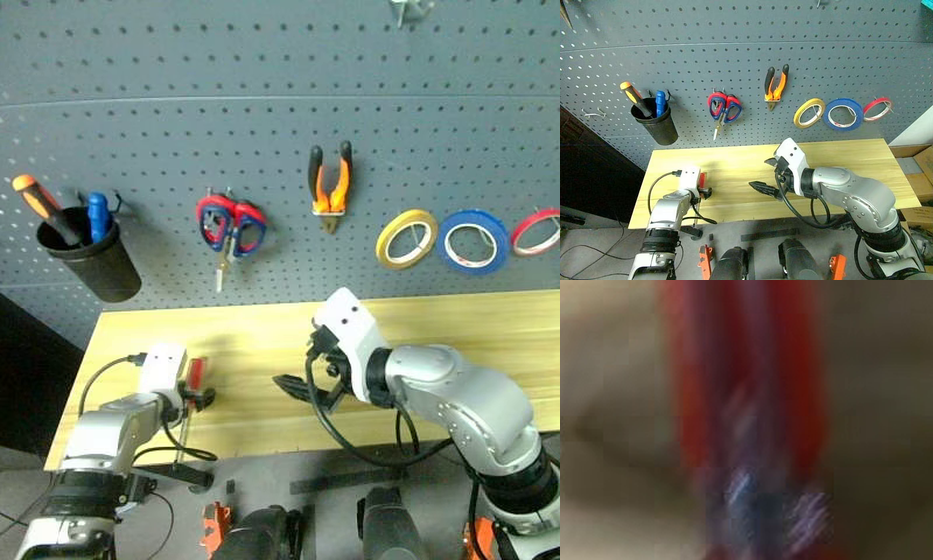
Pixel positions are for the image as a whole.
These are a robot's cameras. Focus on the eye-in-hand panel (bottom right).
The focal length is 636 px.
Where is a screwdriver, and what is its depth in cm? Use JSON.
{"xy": [738, 327], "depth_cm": 9.0}
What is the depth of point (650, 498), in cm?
11.0
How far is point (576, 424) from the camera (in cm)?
11.2
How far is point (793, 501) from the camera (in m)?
0.09
